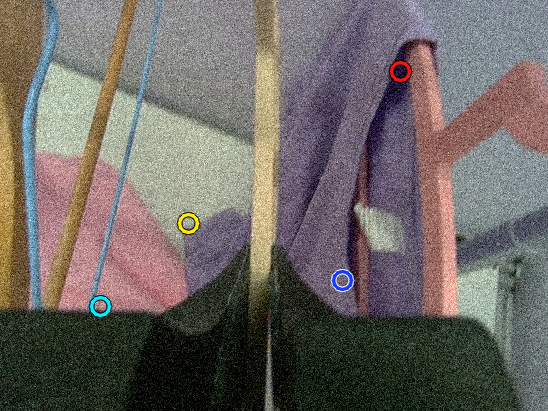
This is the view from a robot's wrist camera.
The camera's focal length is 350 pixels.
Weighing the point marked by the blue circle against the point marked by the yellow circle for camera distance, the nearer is the point marked by the blue circle.
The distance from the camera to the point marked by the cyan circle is 45.7 cm.
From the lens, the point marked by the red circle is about 21.6 cm away.
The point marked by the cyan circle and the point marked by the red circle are 44.9 cm apart.
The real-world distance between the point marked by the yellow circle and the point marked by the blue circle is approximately 34.1 cm.
